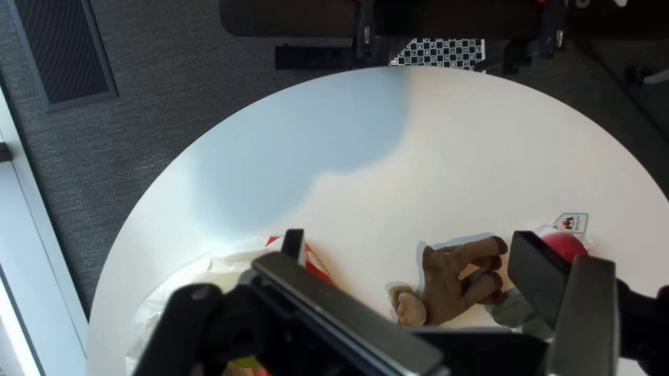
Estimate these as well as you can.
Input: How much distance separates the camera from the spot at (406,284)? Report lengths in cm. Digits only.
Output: 58.3
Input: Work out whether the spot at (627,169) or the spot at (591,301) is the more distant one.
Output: spot at (627,169)
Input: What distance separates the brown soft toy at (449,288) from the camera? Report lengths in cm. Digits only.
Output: 50.6
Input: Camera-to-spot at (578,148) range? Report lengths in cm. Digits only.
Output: 54.3
